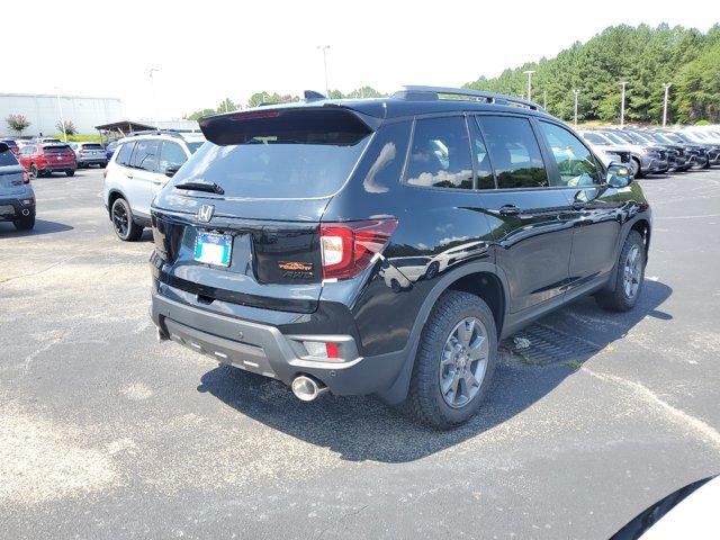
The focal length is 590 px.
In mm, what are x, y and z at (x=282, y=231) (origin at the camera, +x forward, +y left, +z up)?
(2861, 376, 190)

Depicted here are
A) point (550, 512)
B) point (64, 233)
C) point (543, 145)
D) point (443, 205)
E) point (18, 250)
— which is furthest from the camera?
point (64, 233)

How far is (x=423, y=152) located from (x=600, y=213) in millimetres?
2224

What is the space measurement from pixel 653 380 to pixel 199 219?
3225 millimetres

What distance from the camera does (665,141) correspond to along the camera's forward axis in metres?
23.9

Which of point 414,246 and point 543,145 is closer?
point 414,246

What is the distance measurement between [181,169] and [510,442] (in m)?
2.62

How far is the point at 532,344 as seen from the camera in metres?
4.84

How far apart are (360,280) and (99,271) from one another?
5.92 m

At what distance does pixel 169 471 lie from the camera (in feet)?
10.1

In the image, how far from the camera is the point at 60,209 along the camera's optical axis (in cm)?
1511

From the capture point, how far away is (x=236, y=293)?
3.02 m

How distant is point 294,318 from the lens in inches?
111

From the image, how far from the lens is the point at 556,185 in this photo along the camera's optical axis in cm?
433

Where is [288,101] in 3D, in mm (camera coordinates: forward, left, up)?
(3662, 446, 1051)

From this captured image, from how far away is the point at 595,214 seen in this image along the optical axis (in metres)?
4.71

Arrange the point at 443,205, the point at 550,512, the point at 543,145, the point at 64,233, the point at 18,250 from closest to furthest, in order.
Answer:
1. the point at 550,512
2. the point at 443,205
3. the point at 543,145
4. the point at 18,250
5. the point at 64,233

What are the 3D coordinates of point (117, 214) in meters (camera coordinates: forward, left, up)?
(10.18, 4.21, 0.97)

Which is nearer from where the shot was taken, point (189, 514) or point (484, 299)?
point (189, 514)

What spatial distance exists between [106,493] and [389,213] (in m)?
1.97

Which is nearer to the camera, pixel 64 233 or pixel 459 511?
pixel 459 511

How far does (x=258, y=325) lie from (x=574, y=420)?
202 centimetres

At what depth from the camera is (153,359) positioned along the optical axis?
4.59 meters
